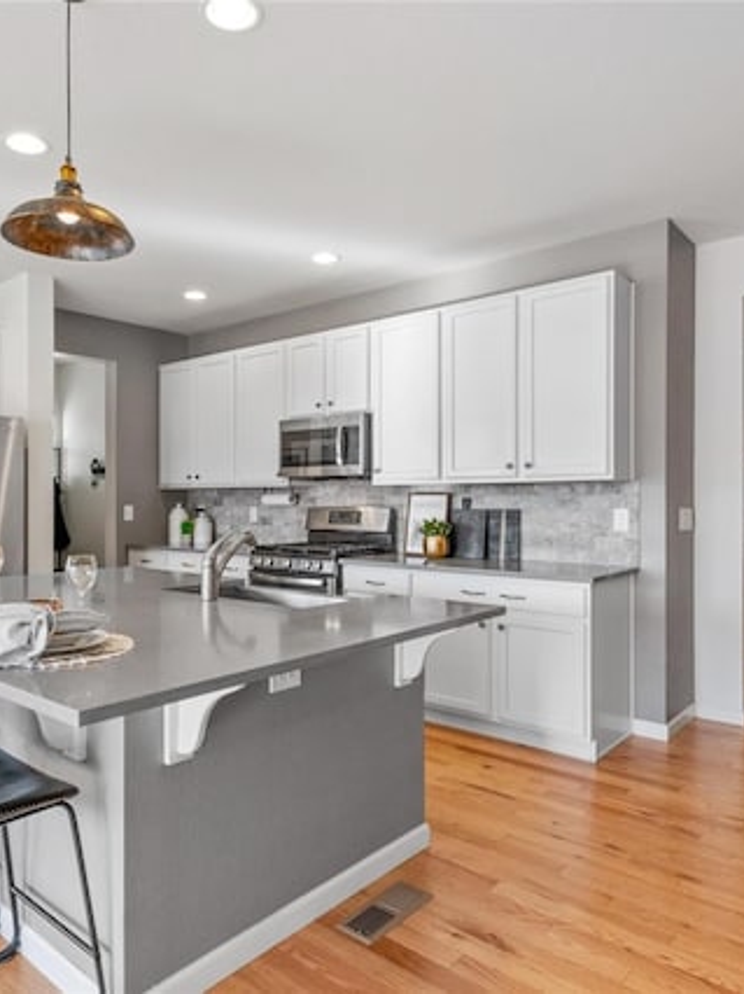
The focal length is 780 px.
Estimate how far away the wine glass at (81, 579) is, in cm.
230.4
